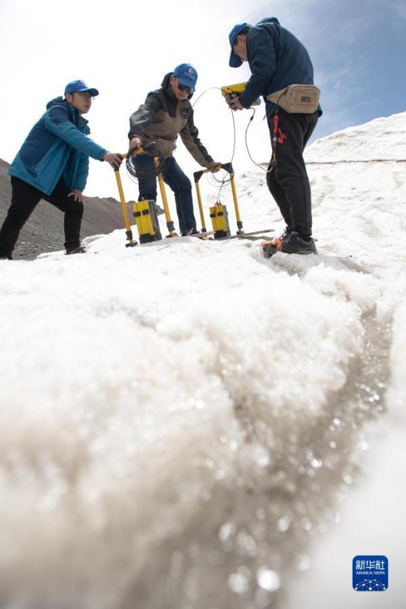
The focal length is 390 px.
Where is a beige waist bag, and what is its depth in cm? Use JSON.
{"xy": [297, 98], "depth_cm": 236.7}
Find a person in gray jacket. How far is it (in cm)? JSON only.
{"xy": [165, 132], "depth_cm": 373.2}
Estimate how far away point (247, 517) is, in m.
0.959
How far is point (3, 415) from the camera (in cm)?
95.8
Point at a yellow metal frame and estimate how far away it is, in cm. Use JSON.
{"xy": [124, 204], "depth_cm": 378.2}
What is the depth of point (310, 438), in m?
1.097
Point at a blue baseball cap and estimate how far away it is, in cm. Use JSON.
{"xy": [232, 40], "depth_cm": 264.4}
